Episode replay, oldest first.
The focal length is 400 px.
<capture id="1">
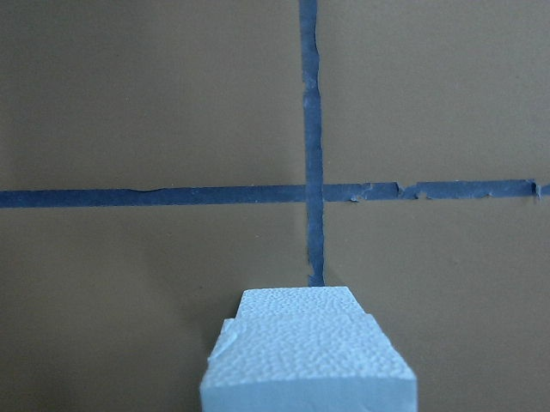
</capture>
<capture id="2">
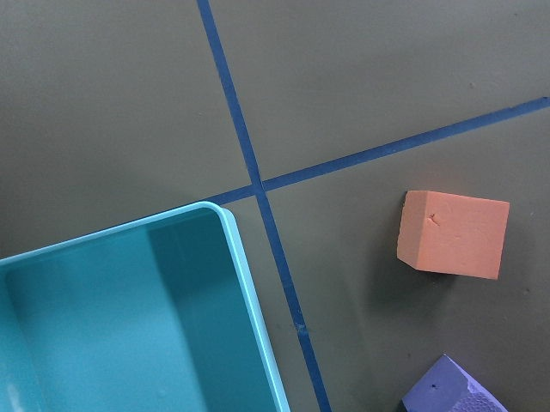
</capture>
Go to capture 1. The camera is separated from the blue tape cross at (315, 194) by 228 mm.
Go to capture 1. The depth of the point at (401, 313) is 233 mm.
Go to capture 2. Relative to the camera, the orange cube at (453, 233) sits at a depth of 304 mm.
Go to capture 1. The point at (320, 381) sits 118 mm from the camera.
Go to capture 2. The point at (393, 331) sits 368 mm from the camera.
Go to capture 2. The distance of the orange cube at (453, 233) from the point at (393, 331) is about 118 mm.
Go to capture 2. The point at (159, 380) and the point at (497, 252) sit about 311 mm from each other.
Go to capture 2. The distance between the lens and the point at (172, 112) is 359 mm.
